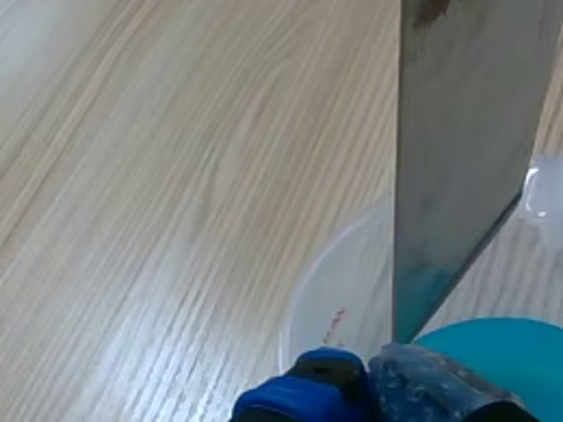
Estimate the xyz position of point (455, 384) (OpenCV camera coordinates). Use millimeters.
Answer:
(19, 19, 91)

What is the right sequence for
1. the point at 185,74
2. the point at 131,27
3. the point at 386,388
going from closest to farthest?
the point at 386,388 → the point at 185,74 → the point at 131,27

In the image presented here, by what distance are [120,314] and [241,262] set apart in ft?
0.163

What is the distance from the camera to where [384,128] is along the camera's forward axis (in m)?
0.355

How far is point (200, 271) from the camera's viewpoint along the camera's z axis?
1.071 feet

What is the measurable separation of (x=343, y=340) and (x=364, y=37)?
0.211 m

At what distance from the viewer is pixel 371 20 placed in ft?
1.324

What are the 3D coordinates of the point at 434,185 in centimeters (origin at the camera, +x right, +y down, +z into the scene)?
(2.1, -0.3, 12.0)

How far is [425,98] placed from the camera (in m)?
0.105

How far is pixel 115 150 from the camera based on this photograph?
0.386 m

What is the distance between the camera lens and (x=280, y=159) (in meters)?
0.357

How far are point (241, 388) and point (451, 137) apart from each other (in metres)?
0.187

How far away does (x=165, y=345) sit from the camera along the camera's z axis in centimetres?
30.6

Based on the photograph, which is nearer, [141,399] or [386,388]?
[386,388]

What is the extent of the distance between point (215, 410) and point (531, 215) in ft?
0.414

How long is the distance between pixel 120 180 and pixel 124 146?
0.021m

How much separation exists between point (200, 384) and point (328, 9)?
8.04 inches

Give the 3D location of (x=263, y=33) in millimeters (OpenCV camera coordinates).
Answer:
(-8, -82, 416)

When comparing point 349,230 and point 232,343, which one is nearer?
point 349,230

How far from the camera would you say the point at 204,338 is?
0.304 meters

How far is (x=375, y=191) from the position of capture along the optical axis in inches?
13.10

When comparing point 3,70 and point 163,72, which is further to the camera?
point 3,70

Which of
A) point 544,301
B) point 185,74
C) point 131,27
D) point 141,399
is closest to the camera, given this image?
point 544,301
